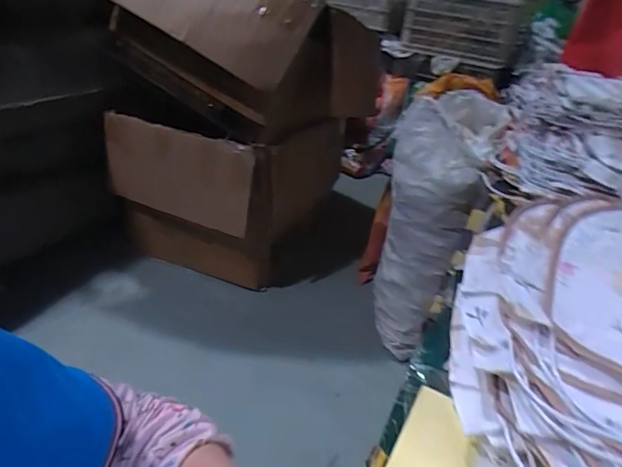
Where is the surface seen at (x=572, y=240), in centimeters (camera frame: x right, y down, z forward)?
(32.4, 0.8, 57.8)

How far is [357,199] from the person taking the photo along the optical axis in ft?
7.764

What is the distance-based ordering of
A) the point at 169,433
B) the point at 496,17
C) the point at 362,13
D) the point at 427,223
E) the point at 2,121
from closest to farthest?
1. the point at 169,433
2. the point at 427,223
3. the point at 2,121
4. the point at 496,17
5. the point at 362,13

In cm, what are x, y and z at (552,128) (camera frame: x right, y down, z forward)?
(55.2, -23.9, 106.6)

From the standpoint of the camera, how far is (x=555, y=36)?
2.237 metres

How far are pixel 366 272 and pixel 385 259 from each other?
0.411 meters

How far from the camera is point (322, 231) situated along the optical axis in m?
2.019

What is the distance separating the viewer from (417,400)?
1.618 ft

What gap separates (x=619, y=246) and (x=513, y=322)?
0.241 metres

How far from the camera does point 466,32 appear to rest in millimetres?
2380

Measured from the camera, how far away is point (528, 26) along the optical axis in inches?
98.95

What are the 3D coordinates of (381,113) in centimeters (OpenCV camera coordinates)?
(39.0, -66.0, 257.2)

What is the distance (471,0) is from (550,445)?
2.375 metres

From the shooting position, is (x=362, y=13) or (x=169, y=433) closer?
(x=169, y=433)

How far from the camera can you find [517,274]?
50.5 cm

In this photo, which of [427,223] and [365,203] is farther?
[365,203]

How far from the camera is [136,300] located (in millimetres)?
1636

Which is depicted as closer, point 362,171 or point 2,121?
point 2,121

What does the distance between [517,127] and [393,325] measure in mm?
674

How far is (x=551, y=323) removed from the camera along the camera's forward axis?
0.438 metres

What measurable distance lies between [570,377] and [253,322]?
1.436m

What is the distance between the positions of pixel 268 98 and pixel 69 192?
2.693ft

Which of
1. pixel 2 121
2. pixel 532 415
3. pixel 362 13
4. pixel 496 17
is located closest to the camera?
pixel 532 415
